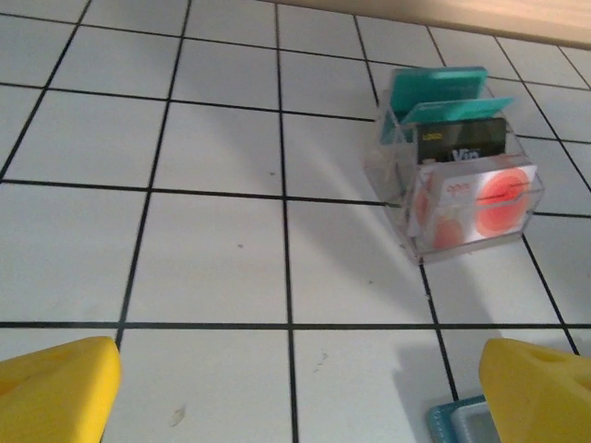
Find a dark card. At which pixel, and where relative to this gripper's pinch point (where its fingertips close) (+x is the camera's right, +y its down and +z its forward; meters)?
[462, 142], offset (0.126, -0.096, 0.181)

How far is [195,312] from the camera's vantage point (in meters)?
0.222

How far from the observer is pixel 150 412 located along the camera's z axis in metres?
0.189

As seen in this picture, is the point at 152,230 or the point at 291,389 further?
the point at 152,230

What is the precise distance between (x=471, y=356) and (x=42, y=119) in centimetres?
35.9

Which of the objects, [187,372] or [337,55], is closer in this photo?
[187,372]

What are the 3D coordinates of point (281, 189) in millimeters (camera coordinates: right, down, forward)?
(-10, -26, 285)

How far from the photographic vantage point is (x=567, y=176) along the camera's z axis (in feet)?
1.161

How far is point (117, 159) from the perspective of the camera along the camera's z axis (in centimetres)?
27.6

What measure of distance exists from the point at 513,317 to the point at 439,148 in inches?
5.21

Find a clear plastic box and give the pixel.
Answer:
[397, 185]

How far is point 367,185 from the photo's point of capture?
30.3cm

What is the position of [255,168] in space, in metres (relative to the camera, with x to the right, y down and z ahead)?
(-0.031, -0.044, 0.293)

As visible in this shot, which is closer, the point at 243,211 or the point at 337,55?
the point at 243,211

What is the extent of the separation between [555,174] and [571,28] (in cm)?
33.2

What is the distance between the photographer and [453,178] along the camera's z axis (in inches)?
9.80

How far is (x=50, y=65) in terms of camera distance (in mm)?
319

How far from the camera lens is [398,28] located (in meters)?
0.461

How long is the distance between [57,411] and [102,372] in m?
0.016
